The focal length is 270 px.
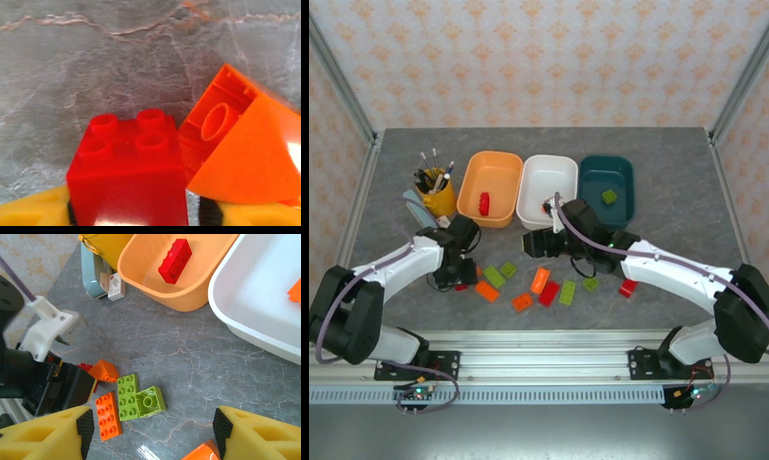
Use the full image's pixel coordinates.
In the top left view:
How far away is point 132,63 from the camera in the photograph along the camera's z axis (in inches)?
3.56

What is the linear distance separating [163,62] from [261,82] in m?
0.035

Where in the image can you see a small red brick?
[128, 178]

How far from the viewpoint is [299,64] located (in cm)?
9.1

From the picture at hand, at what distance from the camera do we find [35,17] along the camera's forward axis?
0.084m

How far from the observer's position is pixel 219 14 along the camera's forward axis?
84 mm

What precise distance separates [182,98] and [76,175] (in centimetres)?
4.5

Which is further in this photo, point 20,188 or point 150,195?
point 20,188

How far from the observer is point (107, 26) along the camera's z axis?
8.5 cm

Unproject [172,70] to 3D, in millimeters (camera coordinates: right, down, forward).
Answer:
(7, -15, 92)

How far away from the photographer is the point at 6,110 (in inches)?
3.83

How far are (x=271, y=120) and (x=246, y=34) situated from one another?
0.113 feet

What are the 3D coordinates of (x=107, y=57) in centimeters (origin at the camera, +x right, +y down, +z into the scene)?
(-1.5, -1.9, 9.0)

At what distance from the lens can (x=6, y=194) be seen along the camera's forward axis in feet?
0.370

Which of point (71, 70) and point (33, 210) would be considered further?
point (71, 70)

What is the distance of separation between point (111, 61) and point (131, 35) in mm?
11

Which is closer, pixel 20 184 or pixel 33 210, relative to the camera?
pixel 33 210

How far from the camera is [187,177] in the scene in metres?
0.075
